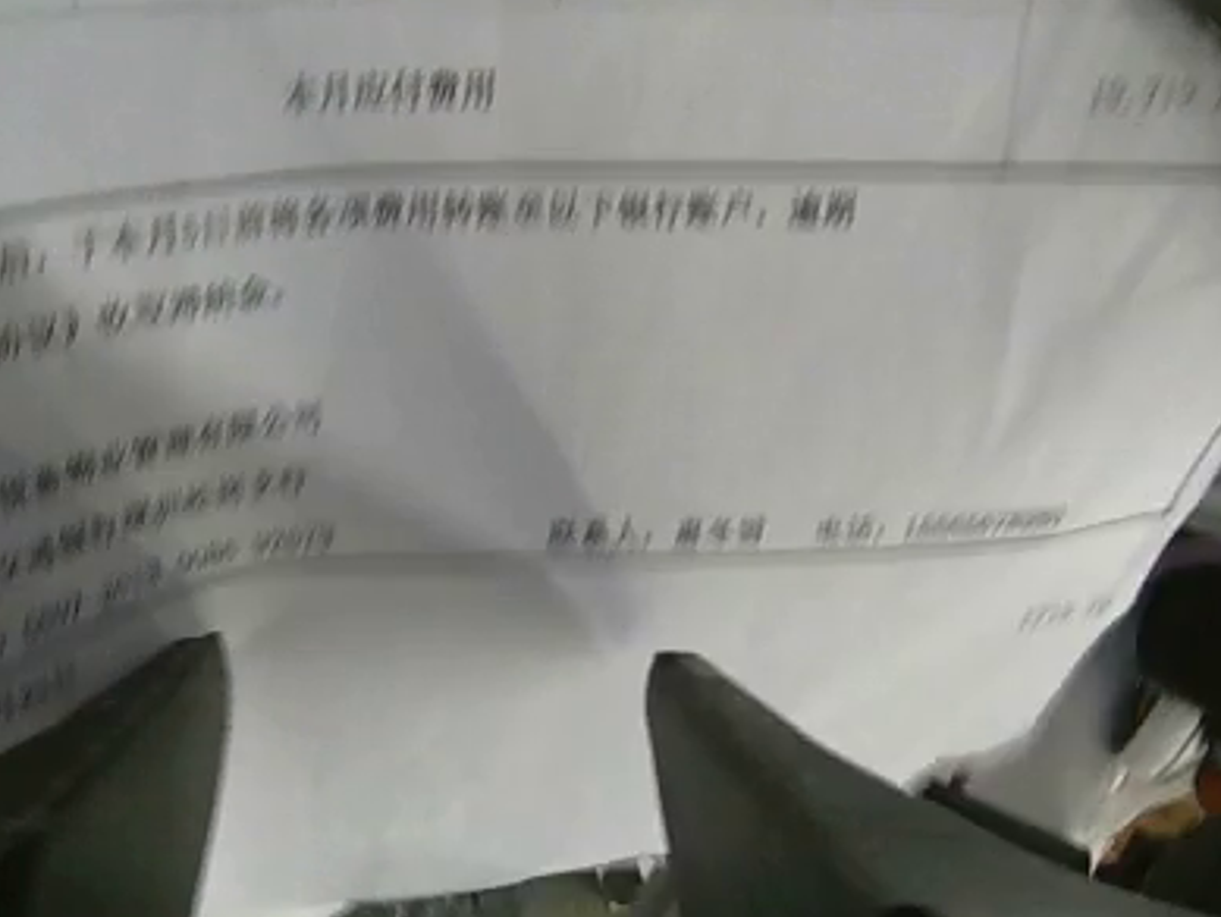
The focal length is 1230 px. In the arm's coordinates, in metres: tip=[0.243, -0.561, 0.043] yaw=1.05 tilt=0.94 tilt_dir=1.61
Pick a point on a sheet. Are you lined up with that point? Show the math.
Sheet: at (469, 230)
Spot straight below the gripper: (357, 632)
Offset right in the image ≈ 0.009 m
Offset up in the image ≈ 0.051 m
Image right, in the arm's axes = (cos(yaw), sin(yaw)) = (cos(1.05), sin(1.05)) = (0.498, 0.867)
Image up, in the arm's axes = (-sin(yaw), cos(yaw)) = (-0.867, 0.498)
Move = offset right × image right + offset up × image up = 0.009 × (0.498, 0.867) + 0.051 × (-0.867, 0.498) = (-0.040, 0.033) m
Goal = tip + move = (0.243, -0.561) + (-0.040, 0.033) = (0.203, -0.528) m
Distance to move = √((-0.040)² + 0.033²) = 0.052 m
Lined up (within 0.02 m)? 0.052 ≥ 0.02, so no
